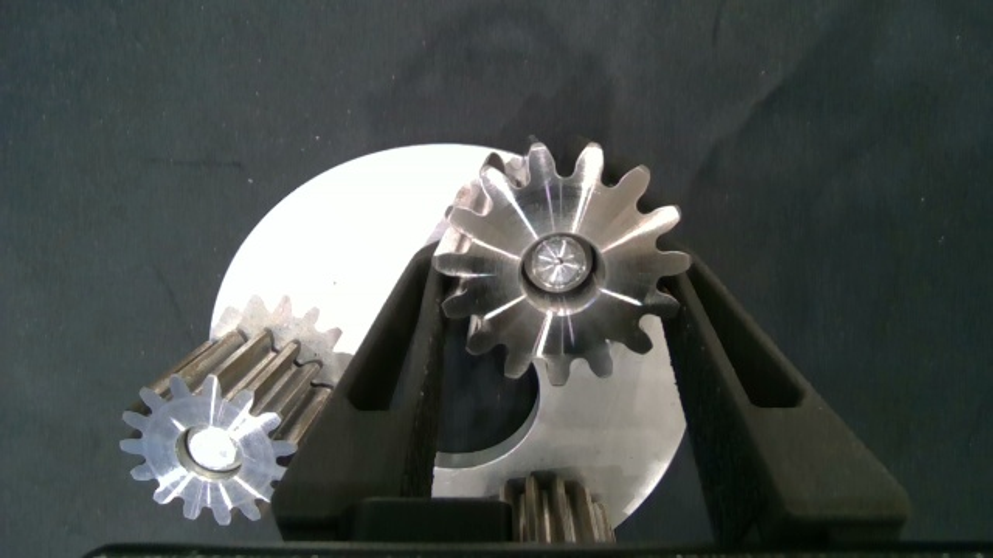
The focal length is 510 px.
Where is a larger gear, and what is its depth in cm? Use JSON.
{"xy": [560, 265], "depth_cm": 10.3}
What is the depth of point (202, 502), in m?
0.128
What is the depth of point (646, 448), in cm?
14.5
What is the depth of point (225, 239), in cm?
13.8
